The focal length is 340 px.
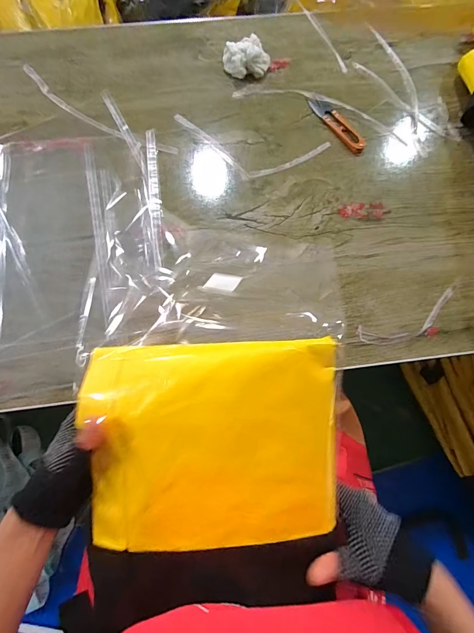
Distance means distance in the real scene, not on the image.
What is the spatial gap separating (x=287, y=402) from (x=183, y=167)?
373 mm

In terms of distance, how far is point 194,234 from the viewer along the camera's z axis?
457 mm

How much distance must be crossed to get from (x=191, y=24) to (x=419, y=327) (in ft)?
1.943

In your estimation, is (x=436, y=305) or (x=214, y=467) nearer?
(x=214, y=467)

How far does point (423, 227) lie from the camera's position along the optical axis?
47.6cm

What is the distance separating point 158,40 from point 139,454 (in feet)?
1.997

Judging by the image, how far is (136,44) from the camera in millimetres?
532

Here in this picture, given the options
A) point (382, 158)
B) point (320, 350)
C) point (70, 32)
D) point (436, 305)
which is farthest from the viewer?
point (70, 32)

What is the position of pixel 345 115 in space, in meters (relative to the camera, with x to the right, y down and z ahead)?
(0.167, -0.307, 0.515)

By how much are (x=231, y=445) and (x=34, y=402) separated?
26.7 cm

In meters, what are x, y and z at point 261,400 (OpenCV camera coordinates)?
(0.021, 0.073, 0.294)

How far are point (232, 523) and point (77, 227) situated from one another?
0.411m

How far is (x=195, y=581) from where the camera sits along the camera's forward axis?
11.93 inches

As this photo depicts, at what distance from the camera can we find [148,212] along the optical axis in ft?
1.522

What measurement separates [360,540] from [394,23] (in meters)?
0.759

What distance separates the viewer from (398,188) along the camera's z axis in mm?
490

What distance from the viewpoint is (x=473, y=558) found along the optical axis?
764 millimetres

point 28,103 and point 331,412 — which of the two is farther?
point 28,103

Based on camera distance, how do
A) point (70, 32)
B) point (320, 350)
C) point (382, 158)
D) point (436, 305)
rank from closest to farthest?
1. point (320, 350)
2. point (436, 305)
3. point (382, 158)
4. point (70, 32)

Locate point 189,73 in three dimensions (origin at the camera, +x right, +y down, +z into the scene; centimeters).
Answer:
(-7.4, -38.0, 52.6)

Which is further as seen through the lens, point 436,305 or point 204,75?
point 204,75

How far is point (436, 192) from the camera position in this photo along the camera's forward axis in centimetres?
49.1

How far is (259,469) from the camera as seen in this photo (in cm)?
29.1
